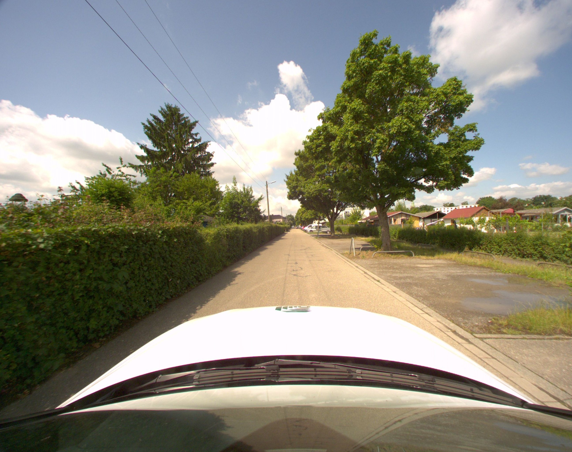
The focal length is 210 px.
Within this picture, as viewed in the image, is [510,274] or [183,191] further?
[183,191]

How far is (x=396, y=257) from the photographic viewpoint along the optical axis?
9509 millimetres

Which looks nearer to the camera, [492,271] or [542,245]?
[492,271]

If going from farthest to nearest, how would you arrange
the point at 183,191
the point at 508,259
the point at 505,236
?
the point at 183,191, the point at 505,236, the point at 508,259

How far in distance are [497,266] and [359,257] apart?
451 centimetres

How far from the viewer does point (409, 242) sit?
14180 mm

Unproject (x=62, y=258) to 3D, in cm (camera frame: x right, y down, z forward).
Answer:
(-263, 38, 247)

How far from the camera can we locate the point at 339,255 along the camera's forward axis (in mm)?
10958

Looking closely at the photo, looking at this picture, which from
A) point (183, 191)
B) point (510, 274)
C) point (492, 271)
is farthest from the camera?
point (183, 191)

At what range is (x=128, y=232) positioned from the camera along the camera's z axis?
11.5ft

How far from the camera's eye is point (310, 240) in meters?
21.3

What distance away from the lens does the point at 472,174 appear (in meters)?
10.3

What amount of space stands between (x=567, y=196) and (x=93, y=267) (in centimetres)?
4584

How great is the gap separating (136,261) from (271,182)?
2603 cm

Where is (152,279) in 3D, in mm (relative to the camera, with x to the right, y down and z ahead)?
(-2624, 1026, 4087)

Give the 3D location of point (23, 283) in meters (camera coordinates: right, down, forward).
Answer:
(-2.69, 0.59, 2.16)

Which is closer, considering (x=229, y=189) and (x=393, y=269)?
(x=393, y=269)

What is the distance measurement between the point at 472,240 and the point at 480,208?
2133 centimetres

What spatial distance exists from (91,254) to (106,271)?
35 centimetres

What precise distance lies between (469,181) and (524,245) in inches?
145

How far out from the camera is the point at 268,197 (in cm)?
2921

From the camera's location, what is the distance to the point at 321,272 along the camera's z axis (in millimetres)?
6945

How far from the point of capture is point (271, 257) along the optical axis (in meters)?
10.5
